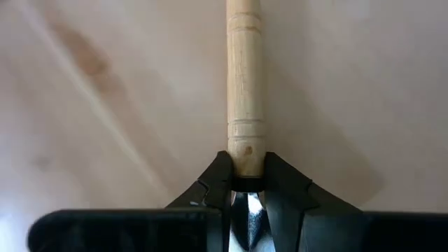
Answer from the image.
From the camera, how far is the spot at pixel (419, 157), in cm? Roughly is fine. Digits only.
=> 11
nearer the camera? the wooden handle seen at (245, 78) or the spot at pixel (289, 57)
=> wooden handle seen at (245, 78)
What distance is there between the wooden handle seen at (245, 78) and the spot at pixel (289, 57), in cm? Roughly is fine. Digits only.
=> 4
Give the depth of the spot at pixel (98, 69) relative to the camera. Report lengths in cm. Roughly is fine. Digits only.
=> 14
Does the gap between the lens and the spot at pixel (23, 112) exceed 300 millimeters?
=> Nope.
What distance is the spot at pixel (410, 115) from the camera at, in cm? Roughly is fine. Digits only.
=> 12
